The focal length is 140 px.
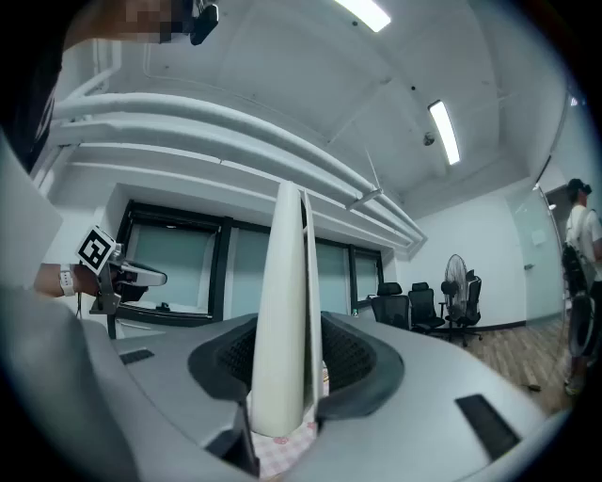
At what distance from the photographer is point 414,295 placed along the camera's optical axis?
2142 mm

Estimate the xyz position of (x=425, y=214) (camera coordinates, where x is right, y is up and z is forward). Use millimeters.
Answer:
(2790, 626, 2491)

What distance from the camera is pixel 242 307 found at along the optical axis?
1.15 m

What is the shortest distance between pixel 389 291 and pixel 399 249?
4.020ft

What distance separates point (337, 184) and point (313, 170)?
0.25 m

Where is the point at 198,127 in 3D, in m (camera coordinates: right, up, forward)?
(-0.645, 0.734, 0.640)

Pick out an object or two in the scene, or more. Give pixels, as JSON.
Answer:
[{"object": "slab", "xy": [285, 281]}]

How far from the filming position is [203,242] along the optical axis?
1091 mm

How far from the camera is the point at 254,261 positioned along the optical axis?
131.5 centimetres

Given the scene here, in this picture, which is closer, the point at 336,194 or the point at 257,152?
the point at 257,152

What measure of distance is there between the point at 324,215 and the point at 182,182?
4.316 ft

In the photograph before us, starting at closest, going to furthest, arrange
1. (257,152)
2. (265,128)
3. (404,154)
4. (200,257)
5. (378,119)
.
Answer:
(265,128) < (257,152) < (200,257) < (378,119) < (404,154)

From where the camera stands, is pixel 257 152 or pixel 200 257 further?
pixel 200 257

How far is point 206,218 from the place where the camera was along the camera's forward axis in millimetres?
1089

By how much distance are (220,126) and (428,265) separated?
3.70m

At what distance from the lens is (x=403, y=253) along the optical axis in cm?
257.4

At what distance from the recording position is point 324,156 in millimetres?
848

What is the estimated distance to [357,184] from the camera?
1065 mm
